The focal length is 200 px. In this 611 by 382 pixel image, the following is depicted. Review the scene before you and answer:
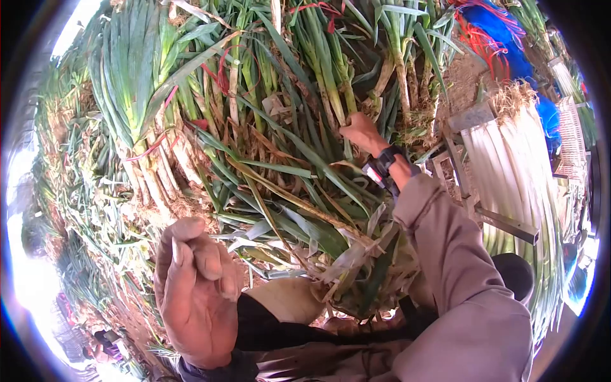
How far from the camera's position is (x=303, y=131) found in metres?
0.59

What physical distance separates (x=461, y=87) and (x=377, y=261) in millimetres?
785

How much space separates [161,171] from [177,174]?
0.267 feet

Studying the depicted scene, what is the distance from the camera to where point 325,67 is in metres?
0.53

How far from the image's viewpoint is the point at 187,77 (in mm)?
489

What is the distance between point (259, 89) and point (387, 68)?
45.1cm

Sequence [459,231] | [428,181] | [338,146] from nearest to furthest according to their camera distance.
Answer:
[459,231]
[428,181]
[338,146]

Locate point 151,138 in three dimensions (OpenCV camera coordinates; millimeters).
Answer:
(-450, -152, 429)

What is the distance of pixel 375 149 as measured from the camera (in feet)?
1.30

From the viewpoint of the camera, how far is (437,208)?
0.27m

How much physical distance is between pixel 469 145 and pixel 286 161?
20.55 inches

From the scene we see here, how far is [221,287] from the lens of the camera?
0.384 feet

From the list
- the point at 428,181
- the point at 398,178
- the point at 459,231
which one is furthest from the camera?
the point at 398,178

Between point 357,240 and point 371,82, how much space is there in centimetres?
52.9

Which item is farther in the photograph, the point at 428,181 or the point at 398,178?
the point at 398,178

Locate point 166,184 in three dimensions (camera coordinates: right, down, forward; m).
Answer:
(-0.430, -0.017, 0.497)

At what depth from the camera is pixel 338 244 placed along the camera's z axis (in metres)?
0.45

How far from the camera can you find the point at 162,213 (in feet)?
1.61

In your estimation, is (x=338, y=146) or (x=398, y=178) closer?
(x=398, y=178)

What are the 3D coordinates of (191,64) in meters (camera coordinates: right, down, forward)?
(-0.354, -0.389, 0.438)

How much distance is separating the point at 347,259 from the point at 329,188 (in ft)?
0.66

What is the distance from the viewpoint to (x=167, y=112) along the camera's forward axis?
0.48m

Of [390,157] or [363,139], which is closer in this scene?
[390,157]
